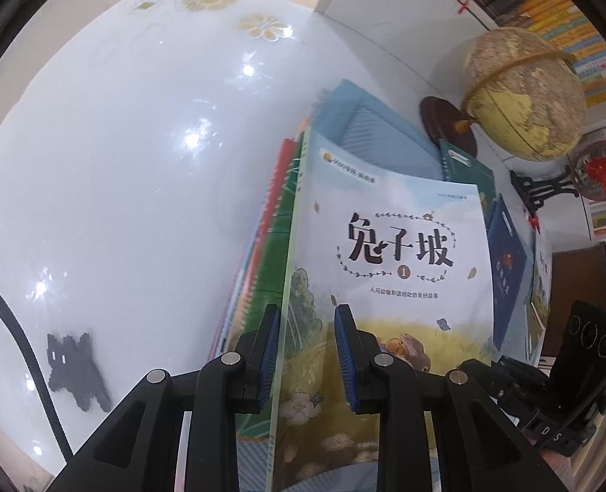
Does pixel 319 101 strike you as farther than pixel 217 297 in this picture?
Yes

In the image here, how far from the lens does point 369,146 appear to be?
0.807 feet

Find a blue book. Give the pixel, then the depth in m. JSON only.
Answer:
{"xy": [507, 269], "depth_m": 0.322}

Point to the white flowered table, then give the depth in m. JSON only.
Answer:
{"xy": [126, 159], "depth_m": 0.168}

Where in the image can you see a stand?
[601,171]

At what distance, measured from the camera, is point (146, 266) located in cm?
16.7

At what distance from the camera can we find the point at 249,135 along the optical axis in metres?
0.210

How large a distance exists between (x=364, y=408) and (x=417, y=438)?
2.5 cm

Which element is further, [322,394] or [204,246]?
[204,246]

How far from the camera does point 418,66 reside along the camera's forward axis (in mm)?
318

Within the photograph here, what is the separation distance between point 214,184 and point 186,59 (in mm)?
164

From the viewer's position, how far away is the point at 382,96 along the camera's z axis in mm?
282

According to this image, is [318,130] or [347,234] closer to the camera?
[347,234]

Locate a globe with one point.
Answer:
(519, 98)

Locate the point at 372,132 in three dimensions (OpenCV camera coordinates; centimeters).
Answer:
(7.7, -12.6, 25.1)

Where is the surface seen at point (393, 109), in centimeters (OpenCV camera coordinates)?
(12.2, -18.5, 28.5)

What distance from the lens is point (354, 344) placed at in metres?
0.088

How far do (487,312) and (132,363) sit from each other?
279 mm

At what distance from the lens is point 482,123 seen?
23.1 cm

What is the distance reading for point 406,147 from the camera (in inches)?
10.52

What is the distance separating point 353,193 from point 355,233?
28 mm
